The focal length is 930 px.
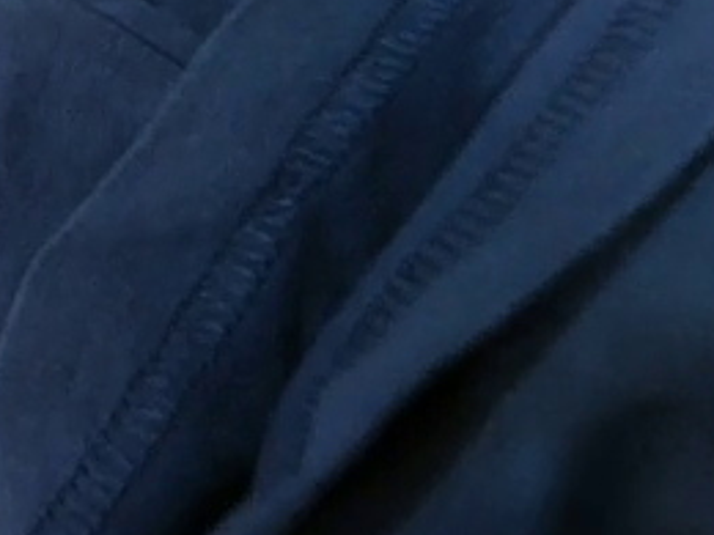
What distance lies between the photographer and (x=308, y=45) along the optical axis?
0.376ft

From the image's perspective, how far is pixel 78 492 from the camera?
0.105 metres

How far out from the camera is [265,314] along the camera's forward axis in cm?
10.7

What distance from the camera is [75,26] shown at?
12.6 centimetres

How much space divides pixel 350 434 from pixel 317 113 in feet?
0.126

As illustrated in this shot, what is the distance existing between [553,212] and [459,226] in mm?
11

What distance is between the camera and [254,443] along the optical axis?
0.351 ft

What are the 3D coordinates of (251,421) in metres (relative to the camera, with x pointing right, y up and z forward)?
(-0.012, -0.018, 0.107)

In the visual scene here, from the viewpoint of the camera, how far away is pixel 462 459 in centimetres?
10.3

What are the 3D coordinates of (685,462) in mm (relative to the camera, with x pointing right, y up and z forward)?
(36, -22, 97)

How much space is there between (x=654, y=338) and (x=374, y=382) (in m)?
0.032

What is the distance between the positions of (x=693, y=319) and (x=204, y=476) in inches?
2.31

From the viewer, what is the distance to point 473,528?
0.332 feet

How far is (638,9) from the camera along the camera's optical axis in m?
0.106

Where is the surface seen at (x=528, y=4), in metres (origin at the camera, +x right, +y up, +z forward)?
(0.021, 0.033, 0.113)

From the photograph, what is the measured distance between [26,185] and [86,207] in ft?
0.054

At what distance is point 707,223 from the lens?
0.102 m

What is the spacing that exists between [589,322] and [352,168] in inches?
1.30
